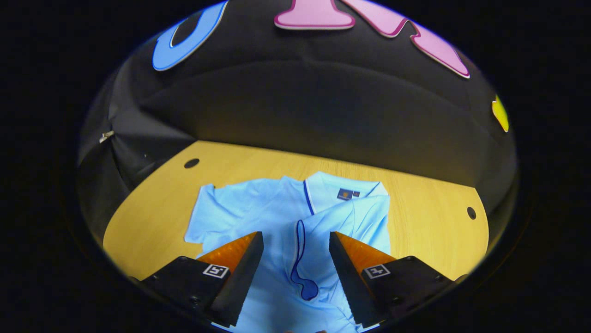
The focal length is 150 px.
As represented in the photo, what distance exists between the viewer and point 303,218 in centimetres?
21.3

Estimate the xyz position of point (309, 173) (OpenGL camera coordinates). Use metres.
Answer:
(0.027, -0.007, -0.305)

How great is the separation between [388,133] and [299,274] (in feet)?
0.989

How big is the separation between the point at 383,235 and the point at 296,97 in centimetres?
29.7

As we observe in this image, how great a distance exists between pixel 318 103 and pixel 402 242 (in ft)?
0.984

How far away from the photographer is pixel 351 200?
0.749ft

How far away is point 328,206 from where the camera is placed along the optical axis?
0.757 ft

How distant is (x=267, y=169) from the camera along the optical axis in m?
0.316

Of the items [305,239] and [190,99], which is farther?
[190,99]

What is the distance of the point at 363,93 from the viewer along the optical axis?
0.642 ft

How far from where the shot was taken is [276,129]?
325mm

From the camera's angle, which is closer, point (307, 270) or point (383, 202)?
point (307, 270)

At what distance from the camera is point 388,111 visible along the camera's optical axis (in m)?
0.203

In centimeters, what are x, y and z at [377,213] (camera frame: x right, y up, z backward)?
(12.9, -7.8, -20.0)

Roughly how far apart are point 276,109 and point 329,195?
213mm

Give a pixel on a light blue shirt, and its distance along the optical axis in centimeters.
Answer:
[259,217], 21.8 centimeters

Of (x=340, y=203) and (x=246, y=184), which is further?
(x=246, y=184)

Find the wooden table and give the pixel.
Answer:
(429,217)

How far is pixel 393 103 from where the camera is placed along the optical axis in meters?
0.188
